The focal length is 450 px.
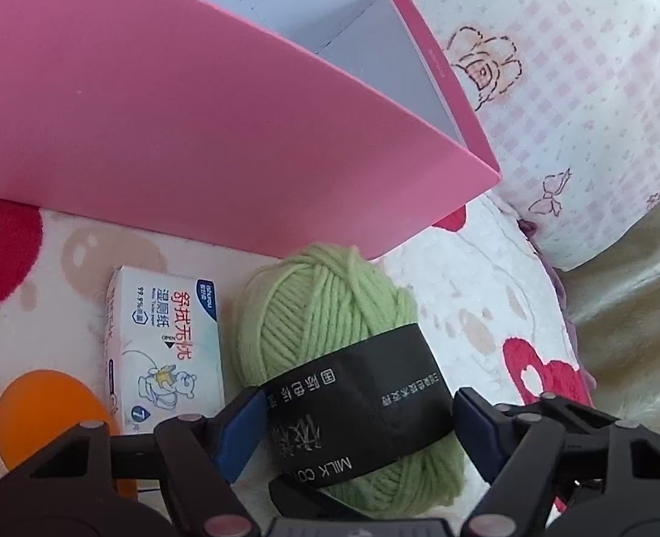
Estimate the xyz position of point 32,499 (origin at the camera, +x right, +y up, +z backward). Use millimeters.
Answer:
(-52, -39, -58)

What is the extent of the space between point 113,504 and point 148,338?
0.10 m

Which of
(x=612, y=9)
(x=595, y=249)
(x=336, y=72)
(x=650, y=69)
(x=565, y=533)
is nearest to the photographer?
(x=565, y=533)

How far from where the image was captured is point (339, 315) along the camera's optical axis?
14.7 cm

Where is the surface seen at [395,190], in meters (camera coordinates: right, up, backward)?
(0.029, 0.036, -0.201)

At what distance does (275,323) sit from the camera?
150 mm

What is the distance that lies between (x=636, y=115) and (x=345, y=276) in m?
0.50

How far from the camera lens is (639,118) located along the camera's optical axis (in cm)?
43.7

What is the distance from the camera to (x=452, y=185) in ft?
0.68

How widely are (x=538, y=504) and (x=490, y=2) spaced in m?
0.39

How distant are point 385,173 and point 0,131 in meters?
0.15

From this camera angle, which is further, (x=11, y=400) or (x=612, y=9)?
(x=612, y=9)

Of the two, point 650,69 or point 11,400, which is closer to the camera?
point 11,400

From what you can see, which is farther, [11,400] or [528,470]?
[11,400]

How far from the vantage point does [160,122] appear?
13.7 cm

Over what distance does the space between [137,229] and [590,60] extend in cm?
45.4

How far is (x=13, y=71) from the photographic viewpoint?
9.9 cm

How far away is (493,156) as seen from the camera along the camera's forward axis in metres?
0.21

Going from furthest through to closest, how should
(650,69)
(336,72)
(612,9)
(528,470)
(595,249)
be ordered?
(595,249)
(650,69)
(612,9)
(336,72)
(528,470)

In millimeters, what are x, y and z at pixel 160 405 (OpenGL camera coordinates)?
(-59, -46, -142)

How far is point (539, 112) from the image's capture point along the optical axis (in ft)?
1.40

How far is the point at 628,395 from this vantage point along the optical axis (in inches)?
24.52

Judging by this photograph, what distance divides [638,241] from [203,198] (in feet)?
2.62
